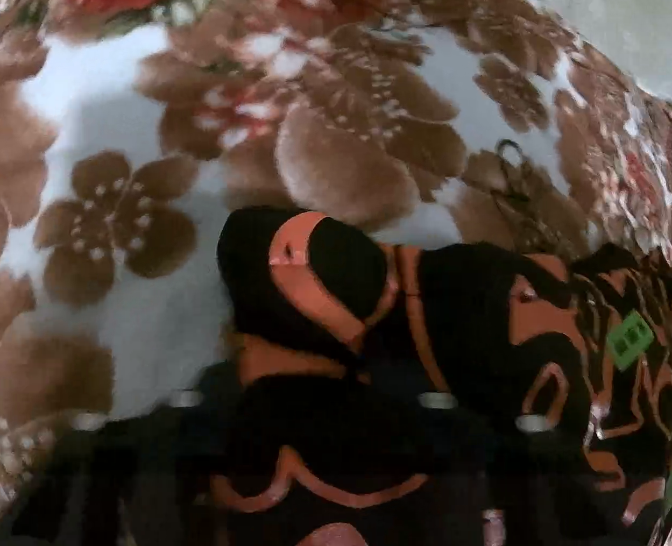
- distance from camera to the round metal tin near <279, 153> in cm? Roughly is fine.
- Not in the image
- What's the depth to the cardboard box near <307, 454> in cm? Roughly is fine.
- Not in view
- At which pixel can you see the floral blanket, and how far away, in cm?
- <116, 117>, 13 cm
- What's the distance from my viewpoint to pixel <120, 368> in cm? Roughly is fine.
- ~11 cm
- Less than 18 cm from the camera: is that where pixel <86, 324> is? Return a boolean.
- True
